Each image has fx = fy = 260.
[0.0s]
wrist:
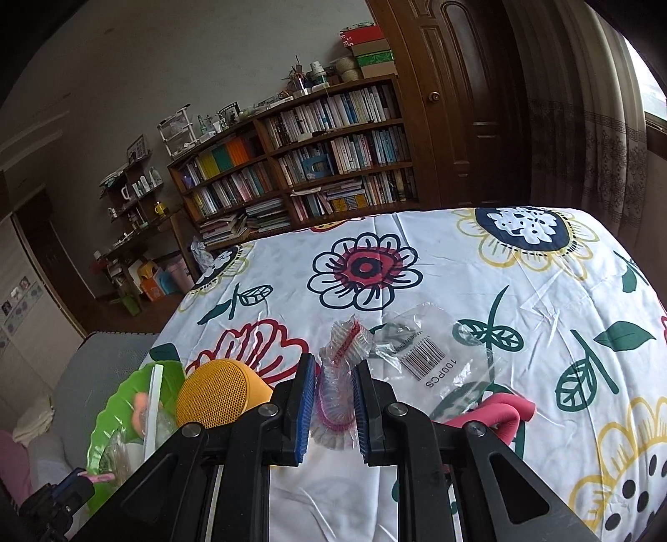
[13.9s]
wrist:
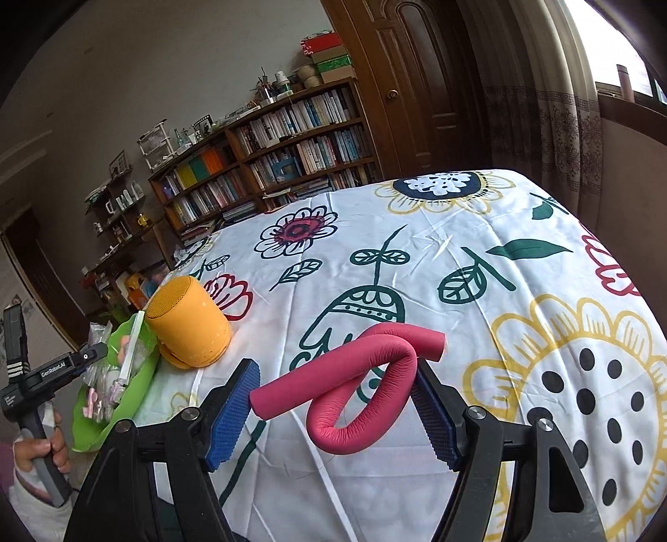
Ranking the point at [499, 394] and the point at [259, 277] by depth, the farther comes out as the point at [259, 277].
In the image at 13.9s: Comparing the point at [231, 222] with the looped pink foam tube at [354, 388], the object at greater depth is the point at [231, 222].
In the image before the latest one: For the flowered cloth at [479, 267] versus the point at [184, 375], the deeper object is the flowered cloth at [479, 267].
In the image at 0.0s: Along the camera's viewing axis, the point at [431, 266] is 0.293 m out.
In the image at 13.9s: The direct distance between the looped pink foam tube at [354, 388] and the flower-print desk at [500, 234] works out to 0.259 m.
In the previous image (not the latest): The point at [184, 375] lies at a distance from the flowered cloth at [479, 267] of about 0.346 m.
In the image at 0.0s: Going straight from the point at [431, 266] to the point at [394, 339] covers 0.116 m.
